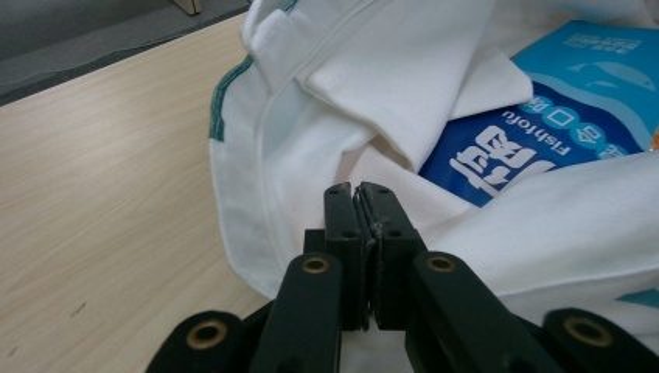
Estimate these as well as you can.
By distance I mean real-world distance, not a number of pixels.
<question>How far apart, point to point, are the spot at pixel (547, 280) and the spot at pixel (216, 28)?</question>
<answer>389 mm.</answer>
<question>Depth ordering question: the spot at pixel (171, 75) in front of the spot at pixel (561, 56) relative to the camera?</question>
<answer>No.</answer>
<question>Is the gap between the camera and the spot at pixel (547, 280) smaller than 200 mm?</question>
<answer>Yes.</answer>
